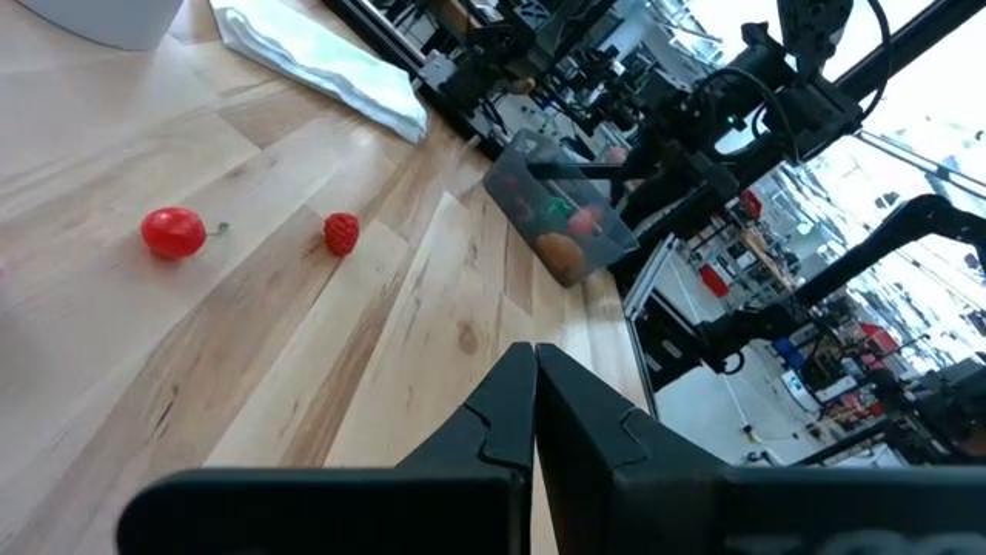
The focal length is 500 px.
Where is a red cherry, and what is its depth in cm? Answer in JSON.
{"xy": [173, 228], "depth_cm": 22.8}
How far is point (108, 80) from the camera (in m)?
0.283
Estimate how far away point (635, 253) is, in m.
0.789
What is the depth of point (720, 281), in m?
4.452
